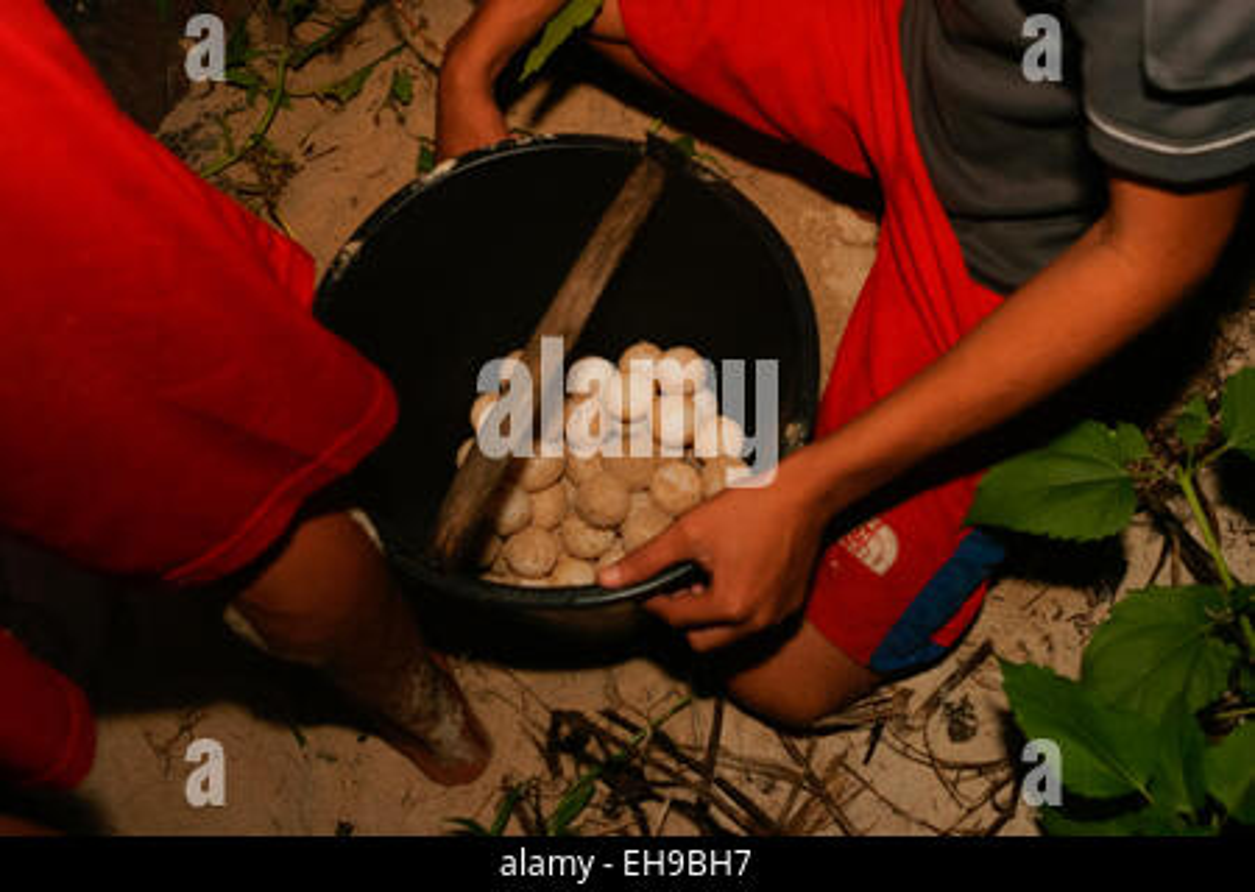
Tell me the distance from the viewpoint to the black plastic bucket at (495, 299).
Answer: 98.1 centimetres
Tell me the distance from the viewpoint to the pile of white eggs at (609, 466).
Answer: 97.8 centimetres
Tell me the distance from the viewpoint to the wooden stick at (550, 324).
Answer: 86.7 centimetres
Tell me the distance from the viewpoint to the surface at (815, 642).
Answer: 93.4 centimetres
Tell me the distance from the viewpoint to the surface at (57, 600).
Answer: 103.5 centimetres
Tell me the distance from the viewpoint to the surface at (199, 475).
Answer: 65.4 centimetres
